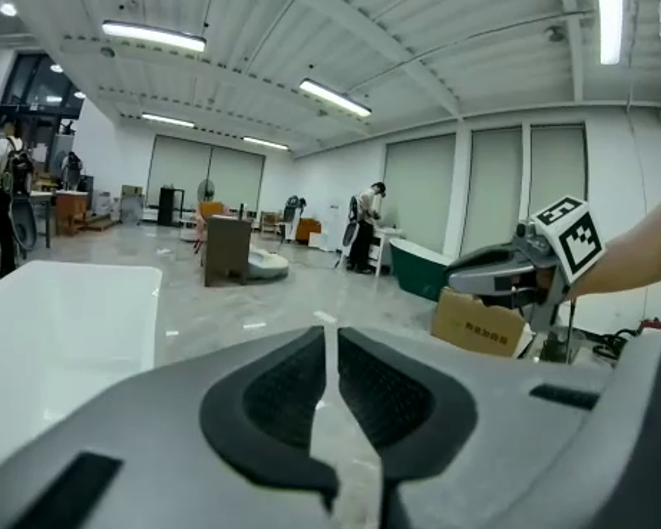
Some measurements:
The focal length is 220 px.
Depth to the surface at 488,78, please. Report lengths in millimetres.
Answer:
about 1830 mm
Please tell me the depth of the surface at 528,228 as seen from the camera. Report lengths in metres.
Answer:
about 0.213 m
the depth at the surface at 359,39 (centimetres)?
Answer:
about 163.6 cm
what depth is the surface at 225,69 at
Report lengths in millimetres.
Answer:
about 2290 mm
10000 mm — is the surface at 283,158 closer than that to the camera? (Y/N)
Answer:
Y
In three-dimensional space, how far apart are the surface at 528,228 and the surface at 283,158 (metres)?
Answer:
about 7.074 m
